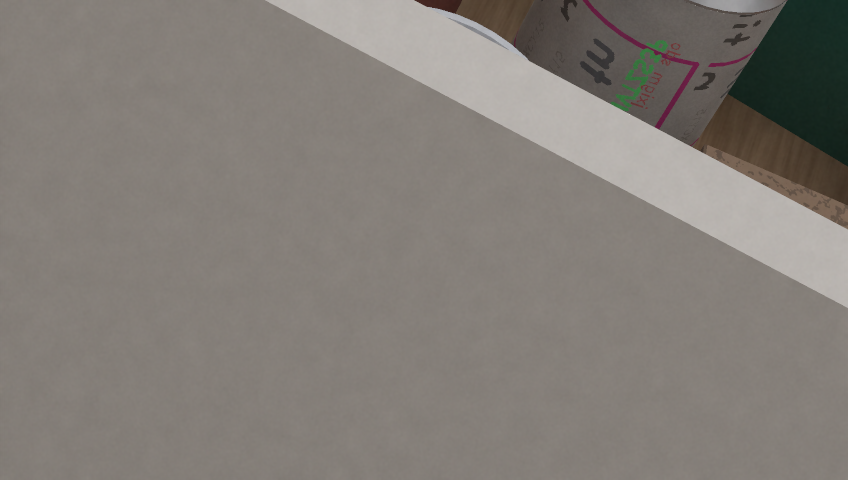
- the spot at (689,318) camera depth (inches): 16.3
- the spot at (406,326) camera depth (inches): 17.2
- the spot at (708,113) camera depth (inches): 31.1
- the spot at (529,43) camera depth (inches): 31.1
- the spot at (583,58) camera depth (inches): 30.2
- the spot at (342,304) camera depth (inches): 17.3
- point-to-point distance the spot at (342,304)–the spot at (708,113) (inches): 14.6
- the spot at (421,401) depth (inches): 17.7
